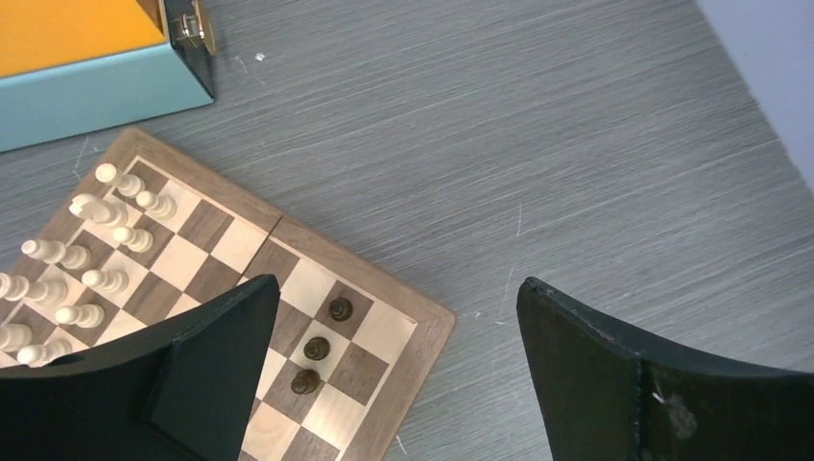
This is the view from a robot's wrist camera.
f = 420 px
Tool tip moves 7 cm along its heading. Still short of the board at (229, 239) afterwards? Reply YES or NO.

YES

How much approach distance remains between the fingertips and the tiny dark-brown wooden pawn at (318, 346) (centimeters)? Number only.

3.3

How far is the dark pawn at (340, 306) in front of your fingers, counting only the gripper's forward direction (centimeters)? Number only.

5.1

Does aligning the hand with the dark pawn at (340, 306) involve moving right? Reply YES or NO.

NO

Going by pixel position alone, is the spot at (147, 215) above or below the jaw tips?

above

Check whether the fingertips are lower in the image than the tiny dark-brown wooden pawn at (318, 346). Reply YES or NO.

NO

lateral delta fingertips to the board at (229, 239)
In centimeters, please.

left by 11.8

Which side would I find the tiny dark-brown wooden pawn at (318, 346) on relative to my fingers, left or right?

left

